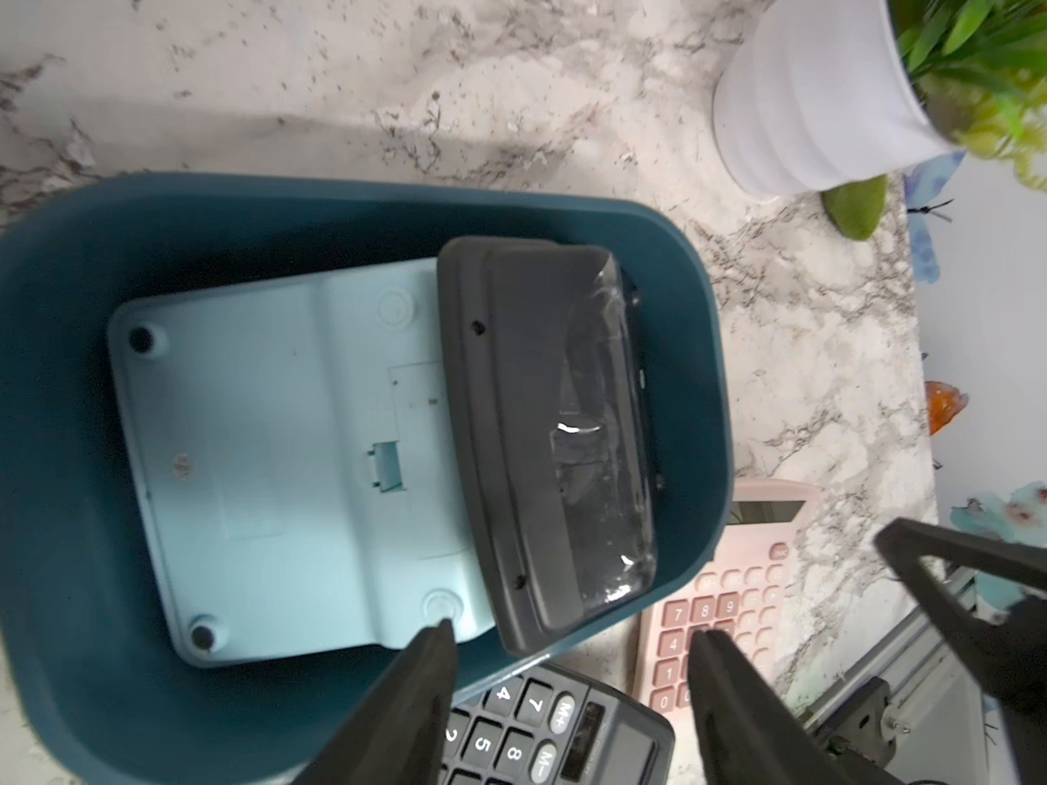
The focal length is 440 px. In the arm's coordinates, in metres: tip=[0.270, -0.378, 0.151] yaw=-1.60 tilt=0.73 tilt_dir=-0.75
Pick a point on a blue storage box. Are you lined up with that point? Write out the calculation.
Blue storage box: at (134, 715)
Where the gripper would land, going straight down: (503, 593)
Error right in the image: about -0.089 m
Error up in the image: about -0.030 m
Image right, in the arm's axes = (cos(yaw), sin(yaw)) = (cos(-1.60), sin(-1.60)) = (-0.029, -1.000)
Image up, in the arm's axes = (-sin(yaw), cos(yaw)) = (1.000, -0.029)
Move = error right * image right + error up * image up = -0.089 * (-0.029, -1.000) + (-0.030) * (1.000, -0.029) = (-0.027, 0.090) m
New position = tip + move = (0.270, -0.378) + (-0.027, 0.090) = (0.243, -0.288) m
Length of the move = sqrt((-0.027)^2 + 0.090^2) = 0.094 m
Lined up (within 0.02 m)? 0.094 >= 0.02, so no
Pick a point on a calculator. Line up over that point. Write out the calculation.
Calculator: at (553, 726)
Where the gripper would land, going straight down: (503, 593)
Error right in the image: about 0.060 m
Error up in the image: about -0.094 m
Image right, in the arm's axes = (cos(yaw), sin(yaw)) = (cos(-1.60), sin(-1.60)) = (-0.029, -1.000)
Image up, in the arm's axes = (-sin(yaw), cos(yaw)) = (1.000, -0.029)
Move = error right * image right + error up * image up = 0.060 * (-0.029, -1.000) + (-0.094) * (1.000, -0.029) = (-0.096, -0.057) m
New position = tip + move = (0.270, -0.378) + (-0.096, -0.057) = (0.174, -0.435) m
Length of the move = sqrt((-0.096)^2 + (-0.057)^2) = 0.112 m
Already lined up (within 0.02 m)? 0.112 >= 0.02, so no
